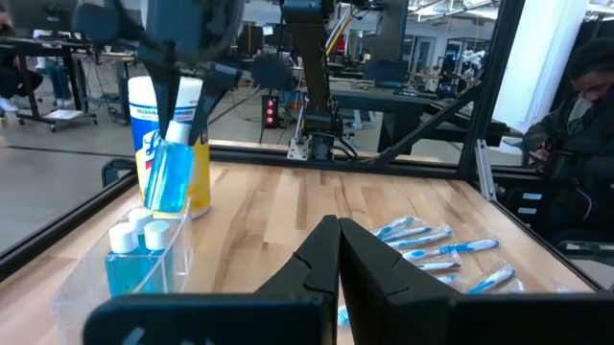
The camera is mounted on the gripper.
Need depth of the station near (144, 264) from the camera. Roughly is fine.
About 0.30 m.
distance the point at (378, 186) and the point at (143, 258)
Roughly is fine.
About 0.51 m.
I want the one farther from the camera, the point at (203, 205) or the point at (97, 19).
The point at (203, 205).
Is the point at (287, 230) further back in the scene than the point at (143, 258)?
Yep.
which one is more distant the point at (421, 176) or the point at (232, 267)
The point at (421, 176).
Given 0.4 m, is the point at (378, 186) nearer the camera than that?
Nope.
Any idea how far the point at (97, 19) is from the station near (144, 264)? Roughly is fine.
About 0.22 m.
